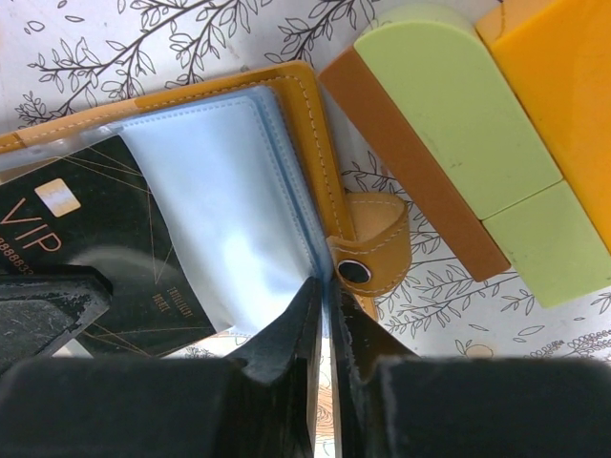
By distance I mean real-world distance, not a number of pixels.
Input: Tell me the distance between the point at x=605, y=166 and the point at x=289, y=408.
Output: about 0.075 m
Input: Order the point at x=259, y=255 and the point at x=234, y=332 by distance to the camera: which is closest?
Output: the point at x=259, y=255
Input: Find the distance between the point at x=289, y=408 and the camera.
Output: about 0.058 m
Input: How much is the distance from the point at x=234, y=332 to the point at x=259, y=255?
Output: about 0.052 m
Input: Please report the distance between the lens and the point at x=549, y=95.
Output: about 0.074 m
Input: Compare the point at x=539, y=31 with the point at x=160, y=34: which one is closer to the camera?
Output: the point at x=539, y=31
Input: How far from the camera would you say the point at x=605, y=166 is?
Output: about 0.079 m
